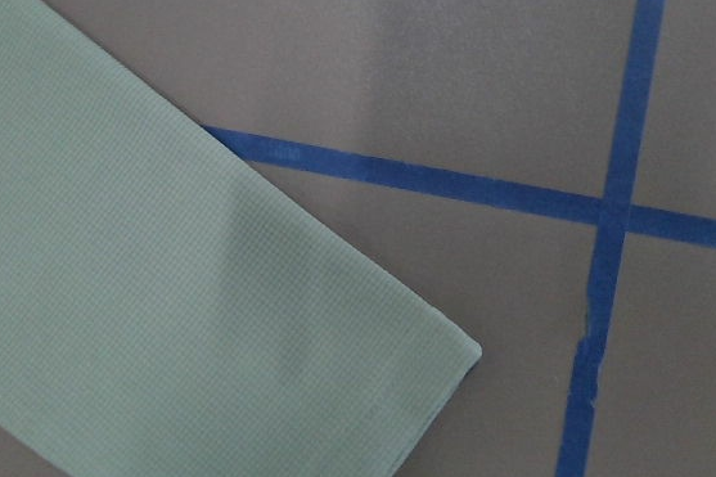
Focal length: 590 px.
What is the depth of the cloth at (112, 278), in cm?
22.1
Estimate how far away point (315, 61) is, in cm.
22.5
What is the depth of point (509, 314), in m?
0.214
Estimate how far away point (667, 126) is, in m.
0.215
